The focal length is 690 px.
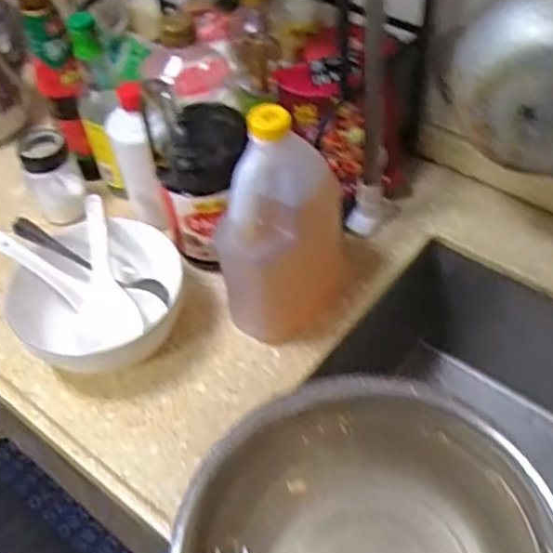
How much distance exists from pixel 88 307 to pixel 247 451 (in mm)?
283

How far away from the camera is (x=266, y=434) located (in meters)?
0.58

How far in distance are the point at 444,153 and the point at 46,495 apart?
118.6 cm

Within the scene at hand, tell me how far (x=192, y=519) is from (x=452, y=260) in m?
0.50

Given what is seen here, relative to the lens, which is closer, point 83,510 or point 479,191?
point 479,191

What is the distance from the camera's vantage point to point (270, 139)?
0.61 m

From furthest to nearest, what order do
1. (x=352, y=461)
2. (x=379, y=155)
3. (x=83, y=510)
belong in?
(x=83, y=510) > (x=379, y=155) > (x=352, y=461)

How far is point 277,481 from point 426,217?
0.41 m

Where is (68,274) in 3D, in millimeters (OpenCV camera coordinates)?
(-228, -2, 762)

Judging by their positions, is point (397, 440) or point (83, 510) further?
point (83, 510)

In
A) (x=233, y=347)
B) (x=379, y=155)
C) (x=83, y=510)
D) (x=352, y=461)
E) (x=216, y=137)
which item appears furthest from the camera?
(x=83, y=510)

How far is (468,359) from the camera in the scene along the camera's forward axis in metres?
0.97

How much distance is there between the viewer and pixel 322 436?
59.8 cm

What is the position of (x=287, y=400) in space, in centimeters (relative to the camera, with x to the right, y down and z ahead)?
(1.0, 10.5, 58.7)

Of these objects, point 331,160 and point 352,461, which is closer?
point 352,461

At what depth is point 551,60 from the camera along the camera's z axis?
0.59 metres

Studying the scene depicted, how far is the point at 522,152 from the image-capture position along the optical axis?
2.266 ft

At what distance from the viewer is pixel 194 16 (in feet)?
2.86

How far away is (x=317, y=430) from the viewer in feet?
1.96

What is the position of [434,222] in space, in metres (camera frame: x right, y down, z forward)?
(0.195, -0.066, 0.843)

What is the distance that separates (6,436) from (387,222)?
1.14 metres

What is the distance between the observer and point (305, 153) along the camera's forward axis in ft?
1.99

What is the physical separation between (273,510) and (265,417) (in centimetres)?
7.6
